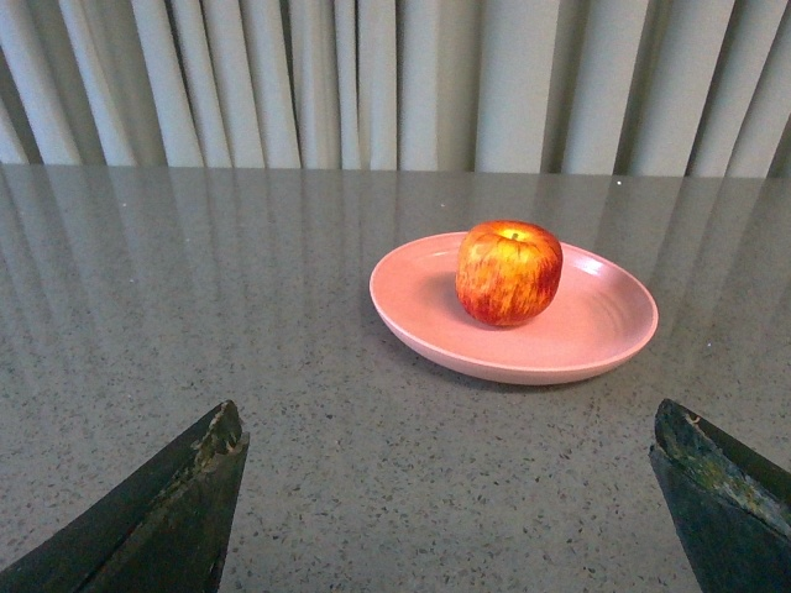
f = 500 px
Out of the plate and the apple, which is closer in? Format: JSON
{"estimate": "apple"}
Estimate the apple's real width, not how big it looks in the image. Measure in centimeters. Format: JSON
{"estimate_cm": 6.7}
